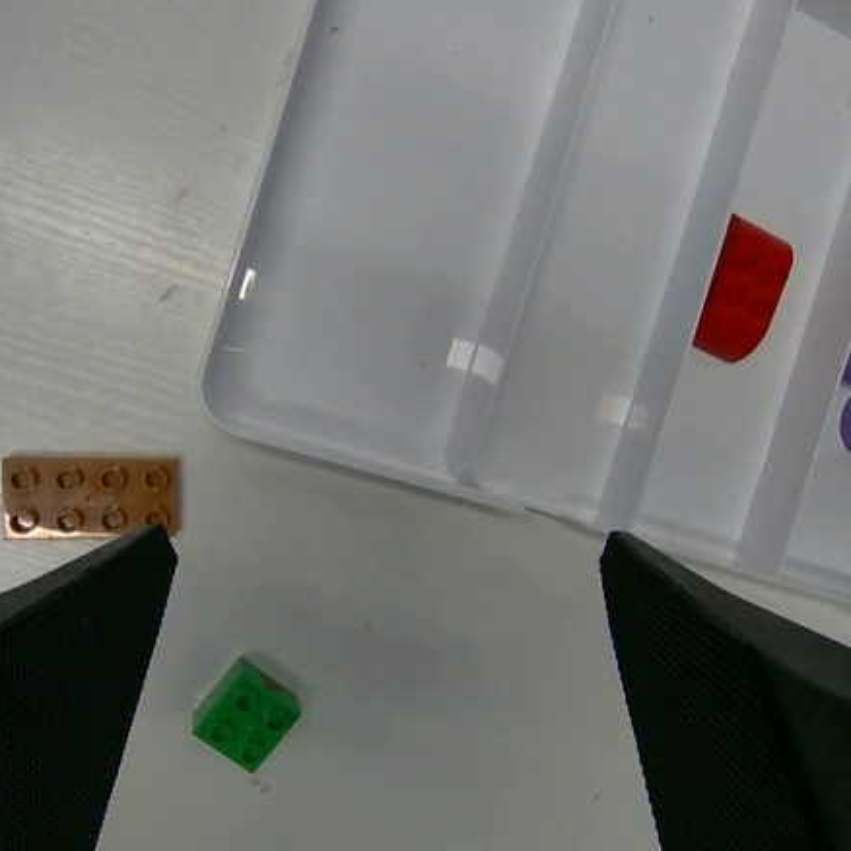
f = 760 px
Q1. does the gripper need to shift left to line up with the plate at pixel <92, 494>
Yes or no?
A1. yes

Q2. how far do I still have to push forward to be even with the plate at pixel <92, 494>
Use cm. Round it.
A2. roughly 9 cm

